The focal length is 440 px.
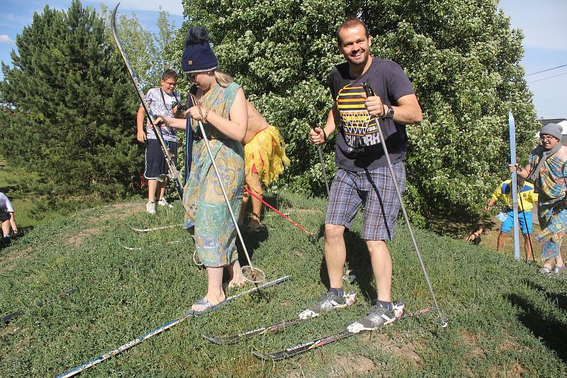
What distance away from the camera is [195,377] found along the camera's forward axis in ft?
10.0

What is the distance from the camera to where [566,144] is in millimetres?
6195

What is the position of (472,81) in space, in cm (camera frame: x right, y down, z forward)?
(470, -269, 1093)

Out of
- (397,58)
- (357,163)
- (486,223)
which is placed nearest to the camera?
(357,163)

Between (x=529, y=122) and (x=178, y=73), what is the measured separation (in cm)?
1296

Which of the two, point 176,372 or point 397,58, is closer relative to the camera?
point 176,372

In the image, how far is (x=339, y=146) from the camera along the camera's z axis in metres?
3.79

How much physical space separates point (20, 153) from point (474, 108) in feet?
39.8

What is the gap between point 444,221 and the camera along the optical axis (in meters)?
16.7

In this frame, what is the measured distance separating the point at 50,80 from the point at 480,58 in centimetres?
1127

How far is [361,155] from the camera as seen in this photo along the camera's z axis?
3.62 metres

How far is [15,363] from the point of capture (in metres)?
3.26

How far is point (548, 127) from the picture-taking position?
592 cm

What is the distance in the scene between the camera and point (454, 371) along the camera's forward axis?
311cm

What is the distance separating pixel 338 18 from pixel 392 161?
779cm

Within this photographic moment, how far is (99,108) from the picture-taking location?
1123 centimetres

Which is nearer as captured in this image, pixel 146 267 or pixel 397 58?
pixel 146 267

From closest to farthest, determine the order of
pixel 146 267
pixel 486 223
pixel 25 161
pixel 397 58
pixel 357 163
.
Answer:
pixel 357 163 < pixel 146 267 < pixel 397 58 < pixel 25 161 < pixel 486 223

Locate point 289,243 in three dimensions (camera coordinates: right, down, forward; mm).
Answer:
(77, 695, 5637)

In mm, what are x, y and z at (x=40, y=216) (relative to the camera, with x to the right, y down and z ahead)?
(-6714, 772, 12125)

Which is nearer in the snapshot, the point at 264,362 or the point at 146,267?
the point at 264,362

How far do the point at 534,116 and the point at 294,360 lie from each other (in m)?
17.4

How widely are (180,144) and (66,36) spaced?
423 centimetres
